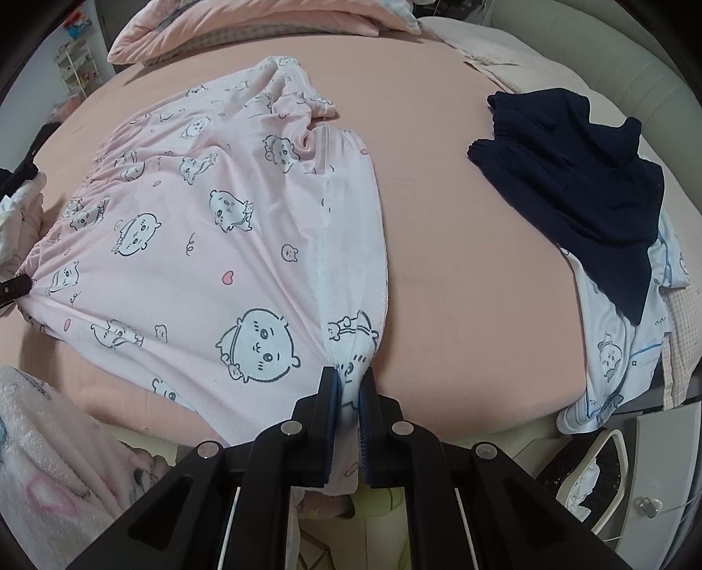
Operator: From where this photo was taken, how far away is the point at (472, 186)? Tell me briefly.
Robot: Estimated at 19.6 cm.
Operator: From where this photo was taken, how far away is the point at (548, 380)? Tell me briefly.
Robot: Estimated at 13.4 cm.
Operator: From where this photo was taken, how far away is the point at (472, 152)? Tell me briefly.
Robot: Estimated at 20.6 cm.
